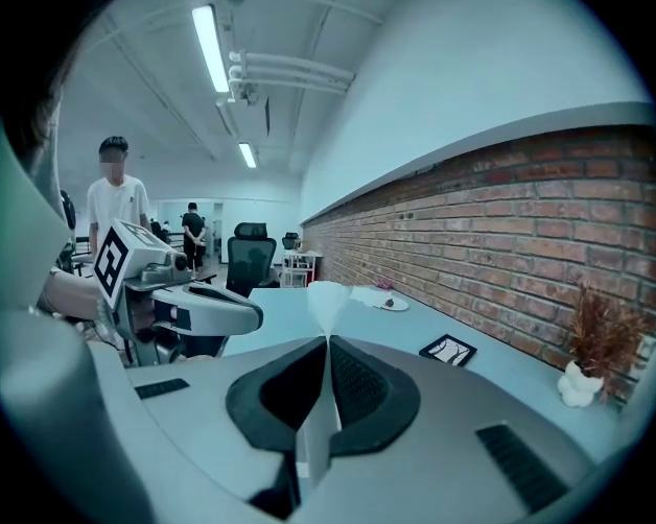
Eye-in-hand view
Say how far point 187,225 is from point 460,257. Measure in centimetres. Roughly is fine. 370 cm
Which of point 187,225 and point 450,173 is at the greater distance from the camera? Point 187,225
What is the Euclidean distance between point 326,122 and point 424,260, in centimetres? Roughly is fine. 266 cm
